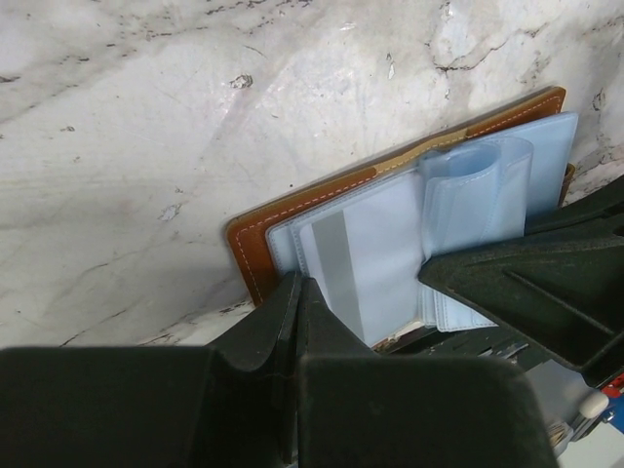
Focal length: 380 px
[request] Pixel 445,53 is how far from the camera?
1: 6 centimetres
2: 13 centimetres
[reply] 2
[request] Please tell me the depth of pixel 61,125 as seen from the camera.
1: 15 centimetres
2: 9 centimetres
[reply] 2
[request] What is the depth value of pixel 122,43?
1: 9 centimetres
2: 5 centimetres
3: 3 centimetres
4: 16 centimetres
[reply] 1
[request] Can you tell how far pixel 415,204 is from the camera?
1: 5 centimetres
2: 11 centimetres
3: 16 centimetres
4: 8 centimetres
[reply] 3
[request] I want to know how far pixel 19,204 is from the camera.
1: 6 centimetres
2: 9 centimetres
3: 3 centimetres
[reply] 2
[request] What's farther from the viewpoint: pixel 162,39 or pixel 229,190?
1: pixel 229,190
2: pixel 162,39
[reply] 1
[request] How much distance lies between pixel 415,204 and pixel 162,39, point to point?
1: 6 centimetres
2: 32 centimetres
3: 11 centimetres
4: 19 centimetres
[reply] 3
